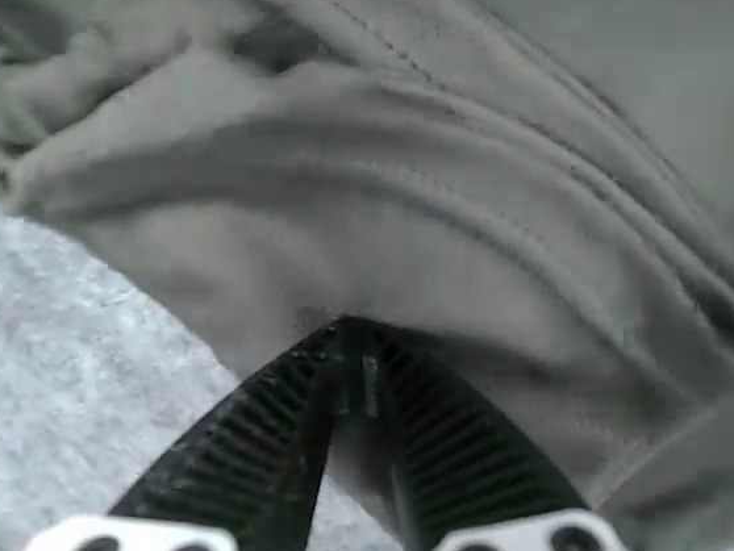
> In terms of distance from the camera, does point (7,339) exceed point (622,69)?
Yes
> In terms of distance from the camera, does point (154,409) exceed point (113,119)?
Yes
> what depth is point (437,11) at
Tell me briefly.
Around 97 millimetres.
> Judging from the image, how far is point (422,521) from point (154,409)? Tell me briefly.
Somewhere around 88 millimetres.
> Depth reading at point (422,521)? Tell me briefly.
I'd say 83 millimetres.
